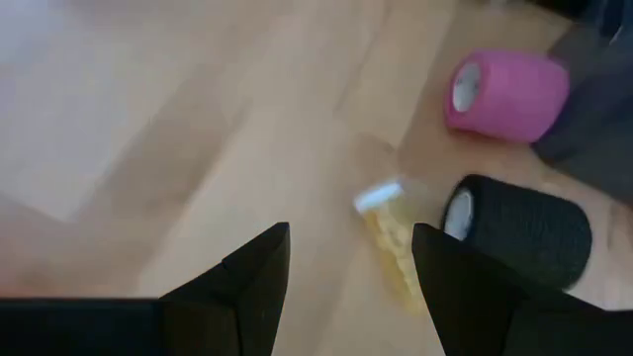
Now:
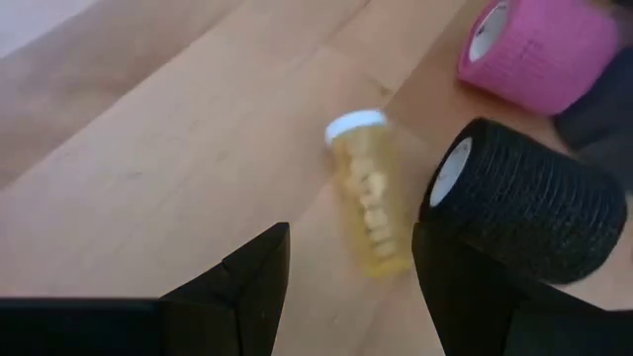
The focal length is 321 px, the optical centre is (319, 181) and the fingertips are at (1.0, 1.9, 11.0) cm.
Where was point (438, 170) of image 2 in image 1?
[446, 211]
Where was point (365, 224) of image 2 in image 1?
[399, 270]
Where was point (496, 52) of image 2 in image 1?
[476, 107]
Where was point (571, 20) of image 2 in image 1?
[531, 73]
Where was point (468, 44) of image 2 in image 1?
[450, 93]
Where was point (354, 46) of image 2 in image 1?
[357, 113]
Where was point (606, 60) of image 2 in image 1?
[564, 98]
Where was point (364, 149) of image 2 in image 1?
[386, 210]
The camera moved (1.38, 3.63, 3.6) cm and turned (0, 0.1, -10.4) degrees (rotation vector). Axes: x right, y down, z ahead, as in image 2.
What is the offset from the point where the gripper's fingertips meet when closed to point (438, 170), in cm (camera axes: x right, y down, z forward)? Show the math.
In image 1: (446, 211)
Lens distortion: small
With the camera's turn undone = (446, 211) rotated by (0, -0.1, 10.4) degrees = (438, 233)
Disparity in y = 233 − 170 = 63 px
Pixels from centre = 233 − 181 = 52 px
Depth = (focal length × move down − pixels from centre × move ahead) ÷ disparity = (321 × 3.63 − 52 × 3.6) ÷ 63 = (1165.23 − 187.2) ÷ 63 = 978.03 ÷ 63 = 15.5 cm
Right of the camera = (x − centre x) × depth ÷ focal length = (438 − 319) × 15.5 ÷ 321 = 5.7 cm
Down from the camera = (y − centre y) × depth ÷ focal length = (170 − 181) × 15.5 ÷ 321 = -0.5 cm
Offset = (right, down, depth) − fingertips = (5.7, -0.5, 15.5) − (1.0, 1.9, 11.0) = (4.7, -2.4, 4.5) cm
Between the fingers? no
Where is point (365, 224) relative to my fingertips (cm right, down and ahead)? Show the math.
In image 1: (399, 270)
Lens distortion: small
With the camera's turn undone = (399, 270) rotated by (0, -0.1, 10.4) degrees = (381, 283)
Disparity in y = 283 − 224 = 59 px
Pixels from centre = 283 − 181 = 102 px
Depth = (focal length × move down − pixels from centre × move ahead) ÷ disparity = (321 × 3.63 − 102 × 3.6) ÷ 59 = (1165.23 − 367.2) ÷ 59 = 798.03 ÷ 59 = 13.5 cm
Right of the camera = (x − centre x) × depth ÷ focal length = (365 − 319) × 13.5 ÷ 321 = 1.9 cm
Down from the camera = (y − centre y) × depth ÷ focal length = (224 − 181) × 13.5 ÷ 321 = 1.8 cm
Offset = (right, down, depth) − fingertips = (1.9, 1.8, 13.5) − (1.0, 1.9, 11.0) = (0.9, -0.1, 2.5) cm
Between the fingers? no
